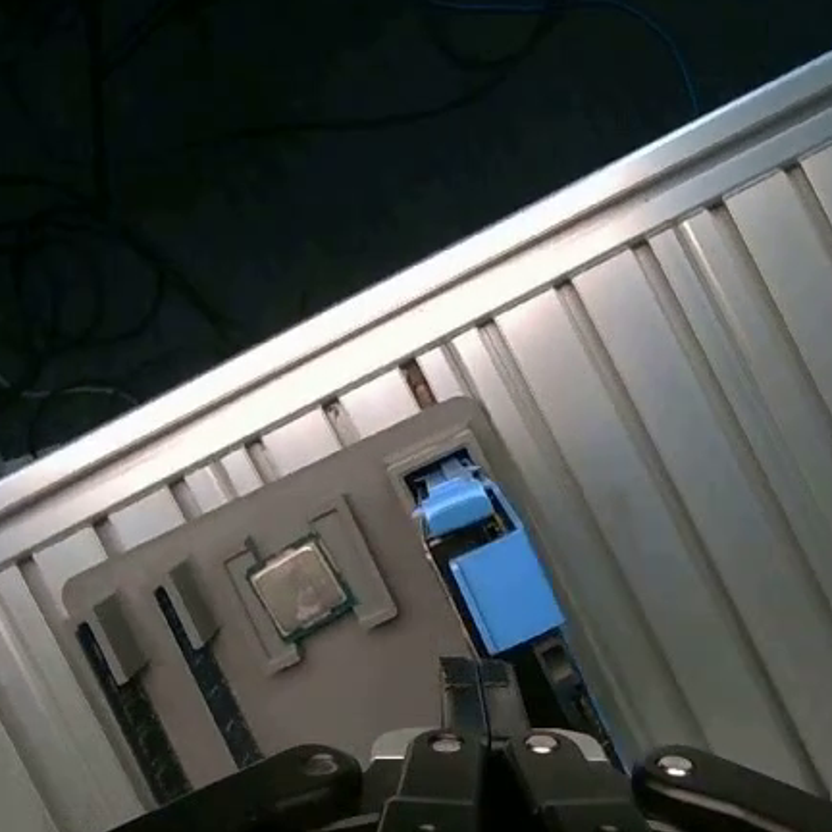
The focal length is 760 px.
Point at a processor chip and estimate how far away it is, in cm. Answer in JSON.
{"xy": [299, 586], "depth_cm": 32.9}
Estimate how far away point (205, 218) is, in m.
1.159
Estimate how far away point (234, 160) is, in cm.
115.6
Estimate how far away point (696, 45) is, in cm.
117.1
